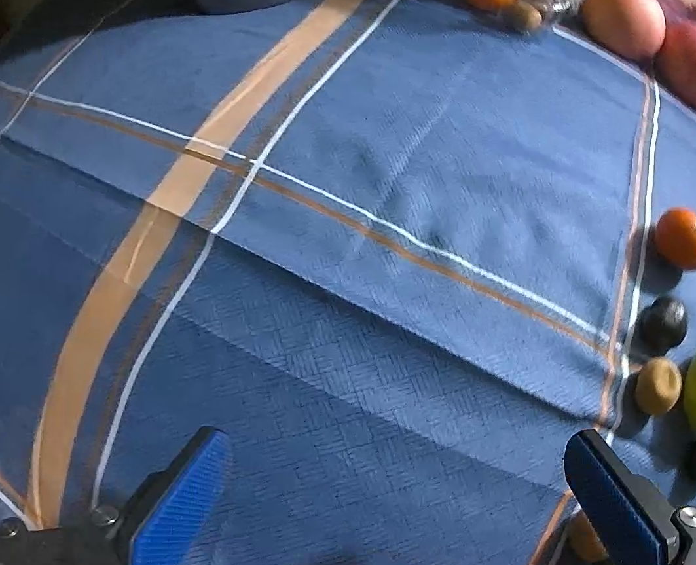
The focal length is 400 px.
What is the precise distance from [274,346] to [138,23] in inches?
11.18

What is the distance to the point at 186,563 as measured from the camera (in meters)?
0.128

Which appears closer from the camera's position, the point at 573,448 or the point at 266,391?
the point at 573,448

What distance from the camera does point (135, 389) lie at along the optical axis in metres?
0.154

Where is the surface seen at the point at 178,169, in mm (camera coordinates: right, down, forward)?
(-88, -59, 188)

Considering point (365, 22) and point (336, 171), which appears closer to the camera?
point (336, 171)

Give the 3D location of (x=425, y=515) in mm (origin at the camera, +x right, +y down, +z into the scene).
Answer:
(29, 92, 137)

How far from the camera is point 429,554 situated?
0.432 ft

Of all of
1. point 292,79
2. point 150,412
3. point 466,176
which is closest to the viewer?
point 150,412

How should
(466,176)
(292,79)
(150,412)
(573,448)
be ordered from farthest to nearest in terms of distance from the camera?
(292,79) > (466,176) > (150,412) > (573,448)

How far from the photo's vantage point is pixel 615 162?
0.194 metres

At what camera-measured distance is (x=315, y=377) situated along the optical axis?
0.511 ft

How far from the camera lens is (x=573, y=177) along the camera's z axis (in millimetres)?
188

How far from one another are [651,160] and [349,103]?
19.3 cm

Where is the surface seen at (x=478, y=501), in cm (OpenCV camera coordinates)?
(5.1, 8.8, 13.9)

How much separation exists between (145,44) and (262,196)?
0.180m

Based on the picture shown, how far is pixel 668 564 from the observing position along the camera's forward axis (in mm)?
44

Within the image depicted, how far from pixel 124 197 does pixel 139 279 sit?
0.050 meters

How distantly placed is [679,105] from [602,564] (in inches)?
12.96

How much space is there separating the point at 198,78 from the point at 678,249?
28.8cm

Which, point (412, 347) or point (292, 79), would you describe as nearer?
point (412, 347)

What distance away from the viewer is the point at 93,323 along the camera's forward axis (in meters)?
0.163

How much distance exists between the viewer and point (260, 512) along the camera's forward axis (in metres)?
0.138
